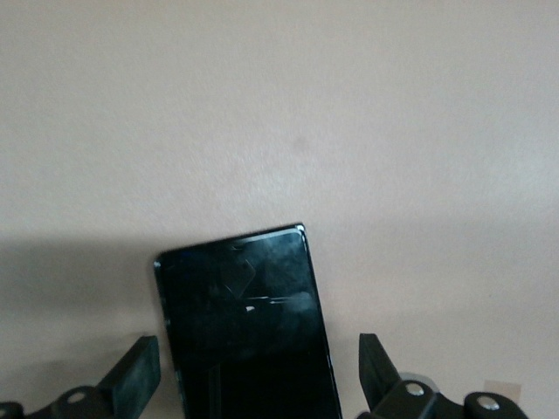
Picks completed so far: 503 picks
Question: Need to know if pixel (x=388, y=61) is further from the camera than pixel (x=49, y=250).
Answer: Yes.

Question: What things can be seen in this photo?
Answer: A dark, glossy phone-like device, two black gripper fingers and a plain pale surface are in view.

Question: What's the range from the camera to pixel (x=512, y=160)? Use centimetres. Number only.
Answer: 21.5

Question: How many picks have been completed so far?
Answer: 503 picks

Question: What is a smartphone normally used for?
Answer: It is normally used for making calls, sending messages and running apps.

Question: Could you estimate how far the slim black phone at (x=249, y=323) is from the camera? Use centimetres. Number only.
Answer: 16.3

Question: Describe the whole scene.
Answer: A flat, dark device with a glossy face rests at a slight tilt on a plain pale surface. Black gripper fingers reach in from the bottom on either side of it. Most of the surface above is empty, with soft shadows toward the left.

